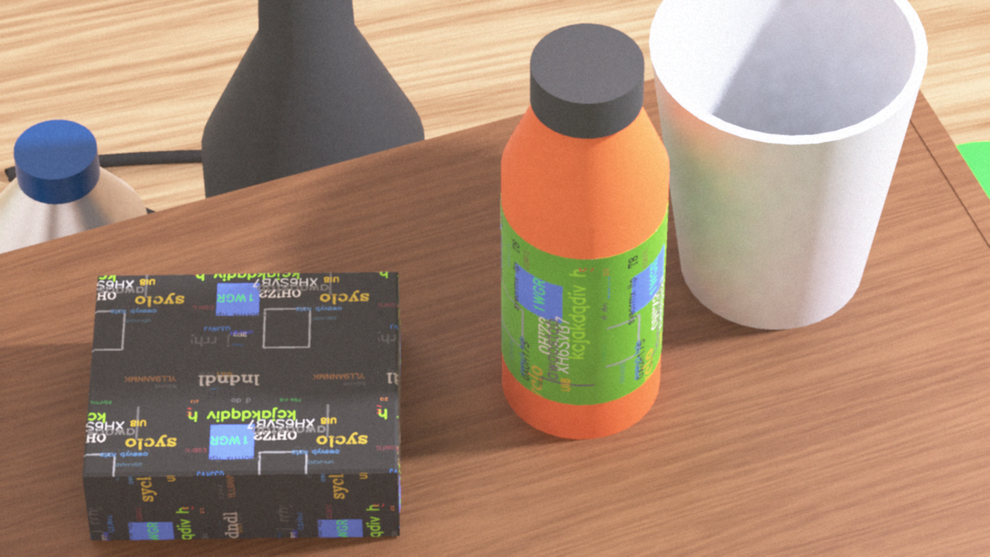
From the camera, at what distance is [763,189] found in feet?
3.335

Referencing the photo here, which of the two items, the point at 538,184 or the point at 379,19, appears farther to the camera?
the point at 379,19

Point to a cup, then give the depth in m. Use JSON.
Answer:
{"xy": [775, 193], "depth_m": 1.017}

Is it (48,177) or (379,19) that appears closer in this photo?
(48,177)

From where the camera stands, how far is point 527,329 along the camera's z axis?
3.341ft

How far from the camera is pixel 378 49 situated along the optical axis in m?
1.549

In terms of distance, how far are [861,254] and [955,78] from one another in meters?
0.489

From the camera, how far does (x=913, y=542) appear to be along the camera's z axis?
3.343 feet

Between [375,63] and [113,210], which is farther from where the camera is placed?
[113,210]

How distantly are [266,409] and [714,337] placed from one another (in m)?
0.139

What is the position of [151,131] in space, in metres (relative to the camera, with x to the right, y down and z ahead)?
(-0.141, -0.060, 1.517)

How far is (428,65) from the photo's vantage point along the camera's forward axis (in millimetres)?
1543

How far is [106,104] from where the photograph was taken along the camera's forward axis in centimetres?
152.8

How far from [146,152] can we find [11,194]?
16.7 cm

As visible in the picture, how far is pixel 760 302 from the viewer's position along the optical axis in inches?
41.78

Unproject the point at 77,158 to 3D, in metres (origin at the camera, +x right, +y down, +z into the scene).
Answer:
(-0.149, -0.043, 1.322)

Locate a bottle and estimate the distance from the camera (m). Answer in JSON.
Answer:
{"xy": [583, 239], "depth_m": 0.983}

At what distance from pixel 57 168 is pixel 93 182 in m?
0.016

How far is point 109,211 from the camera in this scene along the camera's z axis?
1.338 metres
